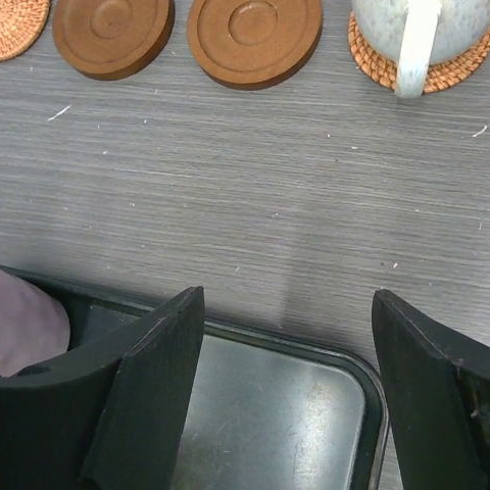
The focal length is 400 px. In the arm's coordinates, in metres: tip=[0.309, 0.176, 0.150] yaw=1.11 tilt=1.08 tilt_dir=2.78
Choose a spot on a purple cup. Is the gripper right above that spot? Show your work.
Purple cup: pixel (19, 326)
Going straight down, the gripper lands at: (324, 312)
Gap right in the image ≈ -0.185 m
Gap up in the image ≈ -0.010 m
Image right, in the arm's axes = (cos(yaw), sin(yaw)) = (cos(1.11), sin(1.11)) = (0.445, 0.896)
Image up, in the arm's axes = (-sin(yaw), cos(yaw)) = (-0.896, 0.445)
Move = gap right · image right + gap up · image up = -0.185 · (0.445, 0.896) + (-0.010) · (-0.896, 0.445) = (-0.073, -0.170) m
Target = tip + move = (0.309, 0.176) + (-0.073, -0.170) = (0.236, 0.006) m
Length of the move = √((-0.073)² + (-0.170)²) = 0.185 m
Lined up (within 0.02 m)? 0.185 ≥ 0.02, so no
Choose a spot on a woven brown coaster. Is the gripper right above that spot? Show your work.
Woven brown coaster: pixel (444, 76)
Going straight down, the gripper lands at: (324, 312)
Gap right in the image ≈ 0.090 m
Gap up in the image ≈ 0.164 m
Image right, in the arm's axes = (cos(yaw), sin(yaw)) = (cos(1.11), sin(1.11)) = (0.445, 0.896)
Image up, in the arm's axes = (-sin(yaw), cos(yaw)) = (-0.896, 0.445)
Move = gap right · image right + gap up · image up = 0.090 · (0.445, 0.896) + 0.164 · (-0.896, 0.445) = (-0.107, 0.154) m
Target = tip + move = (0.309, 0.176) + (-0.107, 0.154) = (0.202, 0.330) m
Length of the move = √((-0.107)² + 0.154²) = 0.188 m
Lined up (within 0.02 m)? 0.188 ≥ 0.02, so no
